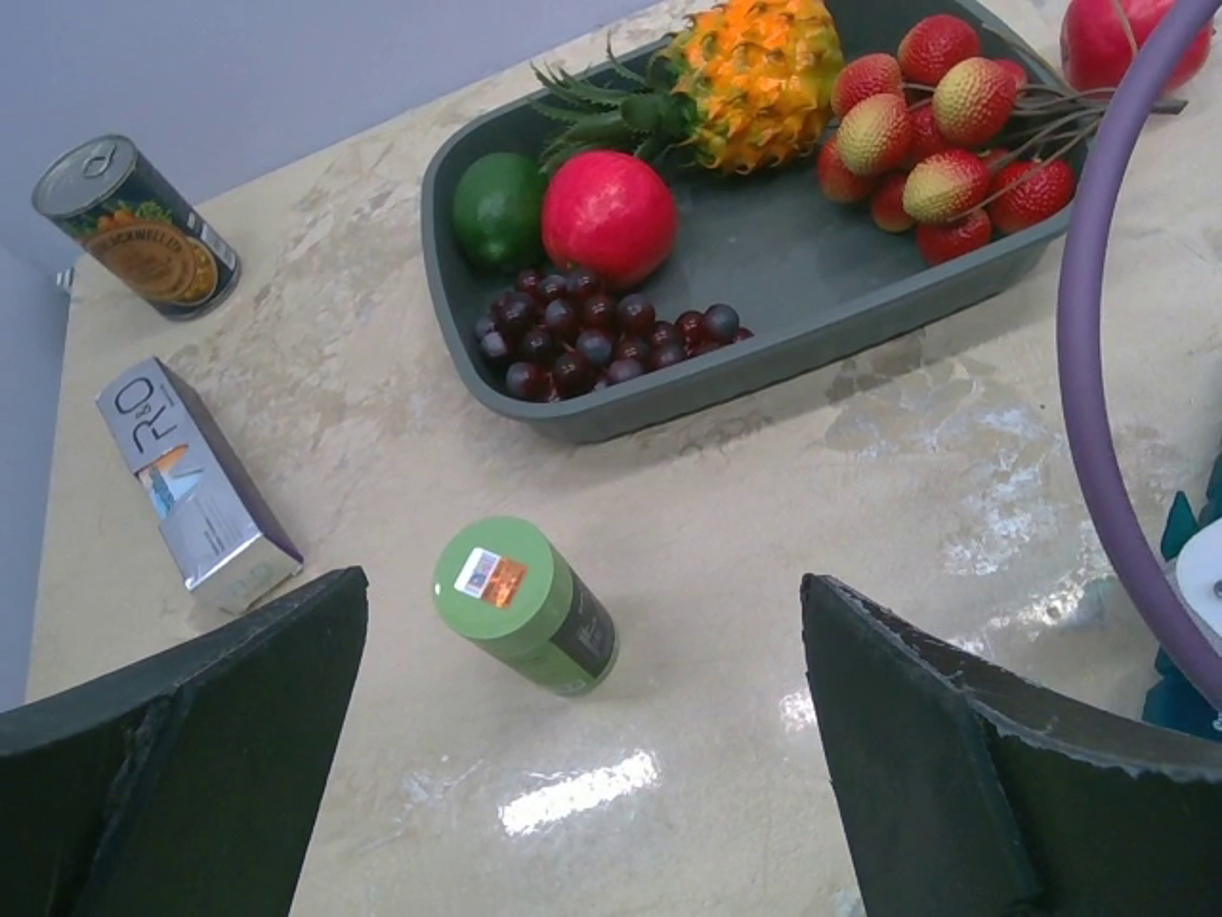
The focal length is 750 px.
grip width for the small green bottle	4.4 centimeters
